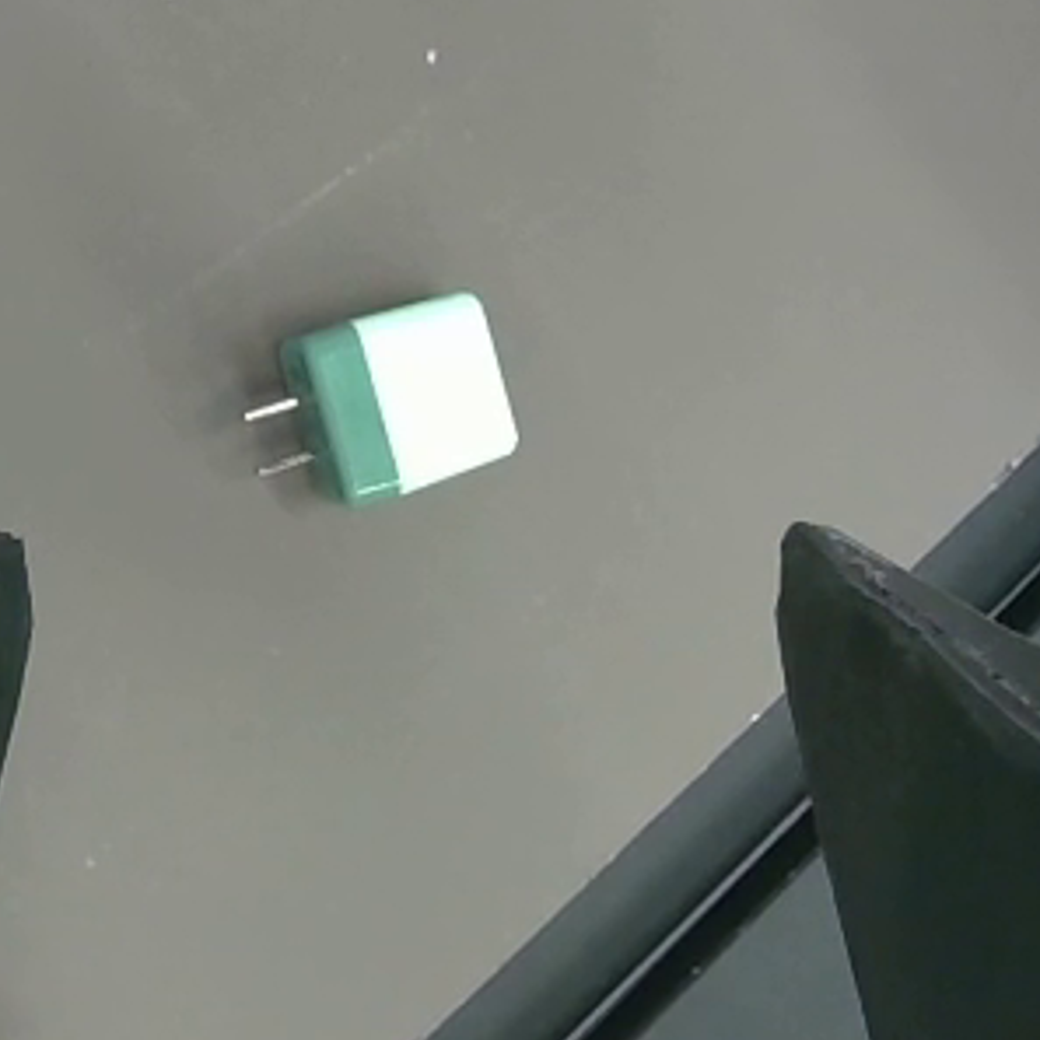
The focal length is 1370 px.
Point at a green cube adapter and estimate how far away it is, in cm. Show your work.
Pixel: (397, 393)
Edges: (303, 428), (499, 374)
Size in the image = √((499 - 303)² + (428 - 374)²) = 203 px
True size ≈ 4.7 cm
Distance from the camera = focal length · true size / size in the image = 1370 · 4.7 / 203 = 31.7 cm
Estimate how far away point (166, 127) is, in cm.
32.1
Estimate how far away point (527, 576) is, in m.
0.349
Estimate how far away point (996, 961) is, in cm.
9.4
